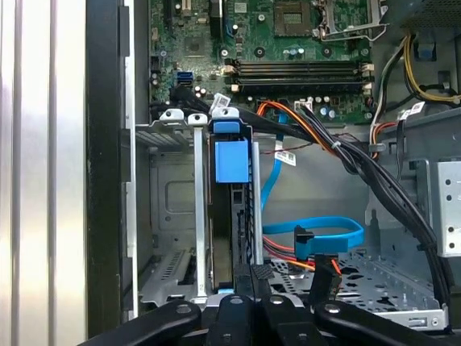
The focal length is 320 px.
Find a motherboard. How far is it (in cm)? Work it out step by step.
Pixel: (243, 27)
Edge pixels: (151, 41), (370, 41)
Size in pixels = 370 - 151 = 219 px
True size: about 24.3 cm
Distance = focal length * true size / size in pixels = 320 * 24.3 / 219 = 35.5 cm
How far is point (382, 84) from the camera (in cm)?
35.1
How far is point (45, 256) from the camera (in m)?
0.35
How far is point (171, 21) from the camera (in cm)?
34.7
